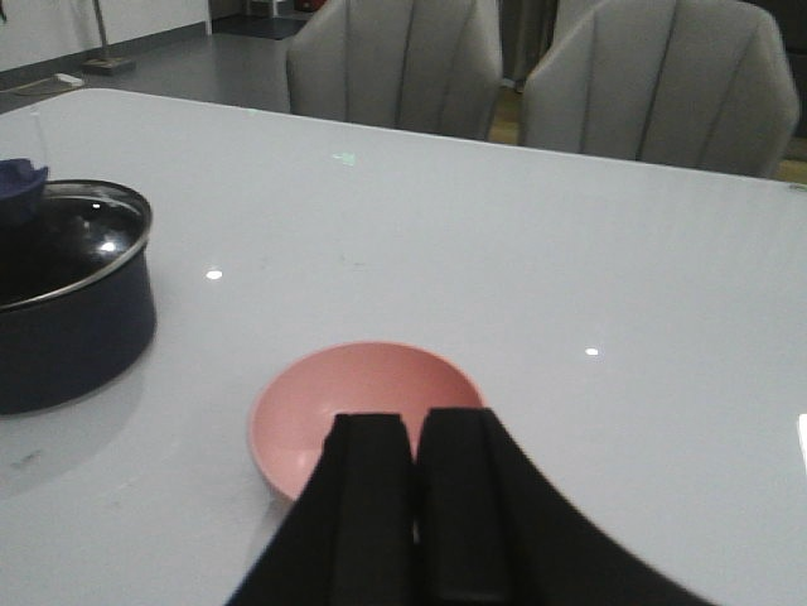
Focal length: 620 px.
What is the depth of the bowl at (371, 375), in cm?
37.9
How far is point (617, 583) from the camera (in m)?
0.067
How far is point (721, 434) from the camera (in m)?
0.429
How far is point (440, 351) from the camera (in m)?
0.496
